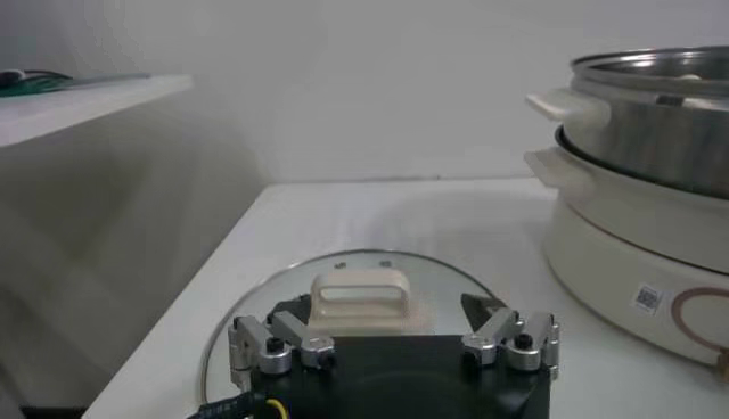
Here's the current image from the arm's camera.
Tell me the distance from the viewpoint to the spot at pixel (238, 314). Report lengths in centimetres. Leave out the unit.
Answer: 38.9
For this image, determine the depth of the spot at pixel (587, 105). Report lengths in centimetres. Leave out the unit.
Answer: 30.2
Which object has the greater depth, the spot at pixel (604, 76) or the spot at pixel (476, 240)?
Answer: spot at pixel (476, 240)
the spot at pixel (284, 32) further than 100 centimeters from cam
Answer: No.
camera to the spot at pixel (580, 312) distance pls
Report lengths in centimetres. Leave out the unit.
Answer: 36.6
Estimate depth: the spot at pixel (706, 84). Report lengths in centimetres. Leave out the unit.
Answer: 23.3
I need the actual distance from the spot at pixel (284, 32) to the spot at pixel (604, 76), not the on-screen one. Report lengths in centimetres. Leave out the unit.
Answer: 47.5
